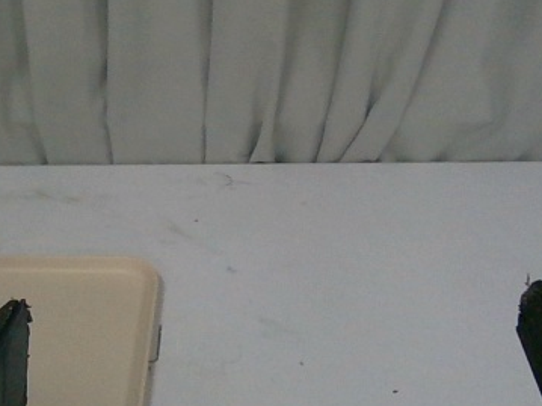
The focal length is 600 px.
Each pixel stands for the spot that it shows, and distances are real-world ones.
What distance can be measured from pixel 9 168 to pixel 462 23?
0.471 m

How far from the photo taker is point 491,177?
2.171 ft

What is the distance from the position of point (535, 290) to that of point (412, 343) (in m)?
0.370

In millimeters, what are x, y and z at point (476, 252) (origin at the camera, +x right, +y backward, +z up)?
(178, -553, -43)

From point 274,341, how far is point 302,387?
1.68 inches

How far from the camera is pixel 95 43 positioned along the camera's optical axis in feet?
1.716

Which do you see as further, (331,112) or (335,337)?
(331,112)

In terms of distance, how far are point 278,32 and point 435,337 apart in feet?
0.921

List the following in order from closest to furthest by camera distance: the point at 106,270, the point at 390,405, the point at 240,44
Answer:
the point at 390,405 < the point at 106,270 < the point at 240,44

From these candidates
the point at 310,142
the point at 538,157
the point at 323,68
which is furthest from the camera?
the point at 538,157

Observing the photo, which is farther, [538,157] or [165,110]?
[538,157]

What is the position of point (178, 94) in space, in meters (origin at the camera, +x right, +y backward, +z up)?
(-0.089, -0.568, 0.105)

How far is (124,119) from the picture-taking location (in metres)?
0.581

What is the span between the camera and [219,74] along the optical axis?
0.552 meters

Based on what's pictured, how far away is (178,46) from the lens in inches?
20.92

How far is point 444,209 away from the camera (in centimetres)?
60.5

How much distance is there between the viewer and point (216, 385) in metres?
0.410

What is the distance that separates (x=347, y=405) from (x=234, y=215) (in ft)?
0.727

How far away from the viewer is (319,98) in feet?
1.954

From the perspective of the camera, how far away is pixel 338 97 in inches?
23.12

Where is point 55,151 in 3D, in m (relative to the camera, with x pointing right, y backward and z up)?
(-0.222, -0.597, 0.053)

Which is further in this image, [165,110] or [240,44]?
[165,110]

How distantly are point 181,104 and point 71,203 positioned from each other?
0.473 ft
